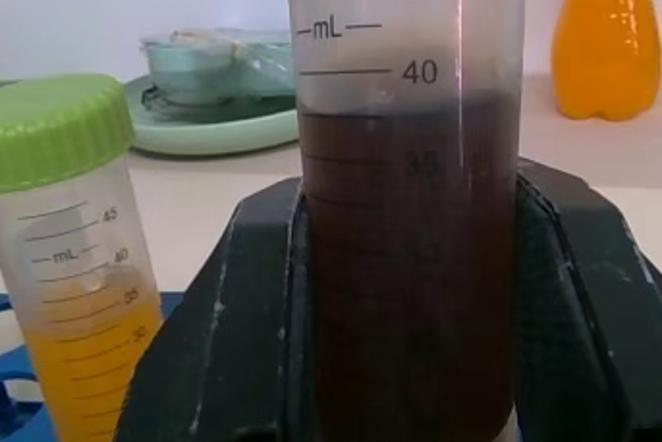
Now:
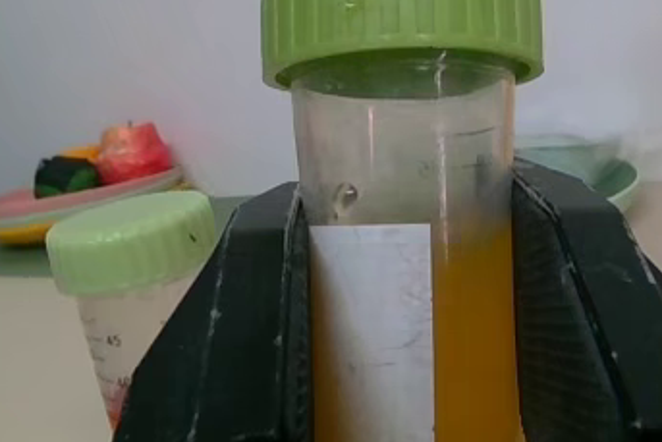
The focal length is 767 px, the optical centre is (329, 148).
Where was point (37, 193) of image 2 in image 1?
out of view
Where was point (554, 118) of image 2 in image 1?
hidden
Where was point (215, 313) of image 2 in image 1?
on the gripper
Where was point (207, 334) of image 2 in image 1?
on the gripper
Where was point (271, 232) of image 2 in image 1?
on the gripper
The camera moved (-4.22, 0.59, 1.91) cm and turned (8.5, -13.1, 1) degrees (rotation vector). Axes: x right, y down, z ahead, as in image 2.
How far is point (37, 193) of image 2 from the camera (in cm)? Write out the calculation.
Same point in image 1: out of view, so can't triangulate
Depth by eye ≈ 68.3 cm
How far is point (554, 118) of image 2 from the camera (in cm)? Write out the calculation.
Same point in image 1: hidden, so can't triangulate
Depth by eye ≈ 53.2 cm
